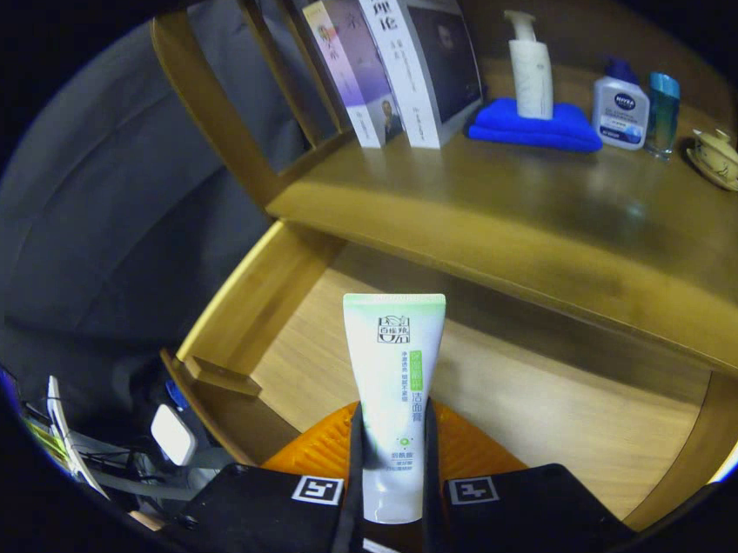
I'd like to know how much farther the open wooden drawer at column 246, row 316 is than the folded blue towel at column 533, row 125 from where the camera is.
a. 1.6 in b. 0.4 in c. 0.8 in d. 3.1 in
d. 3.1 in
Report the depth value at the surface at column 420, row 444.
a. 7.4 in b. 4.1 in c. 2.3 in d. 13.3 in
b. 4.1 in
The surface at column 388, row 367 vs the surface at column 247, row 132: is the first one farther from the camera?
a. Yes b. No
b. No
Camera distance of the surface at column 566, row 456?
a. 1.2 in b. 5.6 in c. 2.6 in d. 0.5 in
b. 5.6 in
